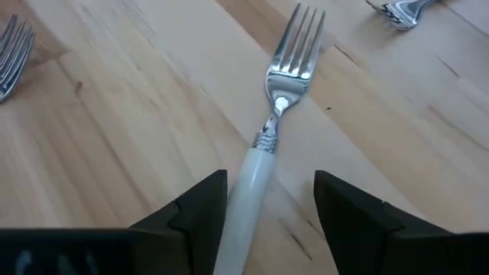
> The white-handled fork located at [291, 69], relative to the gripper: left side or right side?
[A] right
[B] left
[A]
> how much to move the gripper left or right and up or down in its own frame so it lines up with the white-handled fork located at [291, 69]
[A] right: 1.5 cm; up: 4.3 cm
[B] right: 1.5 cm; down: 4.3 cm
[A]
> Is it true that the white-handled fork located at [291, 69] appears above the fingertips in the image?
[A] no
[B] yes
[B]
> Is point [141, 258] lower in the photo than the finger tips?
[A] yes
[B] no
[A]
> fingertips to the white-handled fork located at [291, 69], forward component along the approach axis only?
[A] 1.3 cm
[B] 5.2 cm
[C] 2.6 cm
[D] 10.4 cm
[B]
